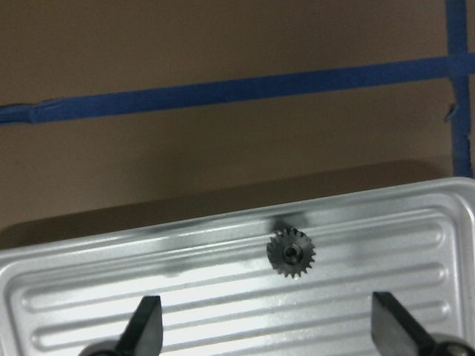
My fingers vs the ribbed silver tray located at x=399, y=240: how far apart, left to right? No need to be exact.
right 0.07 metres

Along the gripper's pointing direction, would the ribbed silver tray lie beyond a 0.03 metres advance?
no

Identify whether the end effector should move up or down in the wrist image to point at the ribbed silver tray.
up

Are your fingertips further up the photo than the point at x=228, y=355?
yes

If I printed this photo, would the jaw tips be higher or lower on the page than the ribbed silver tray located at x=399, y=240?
lower

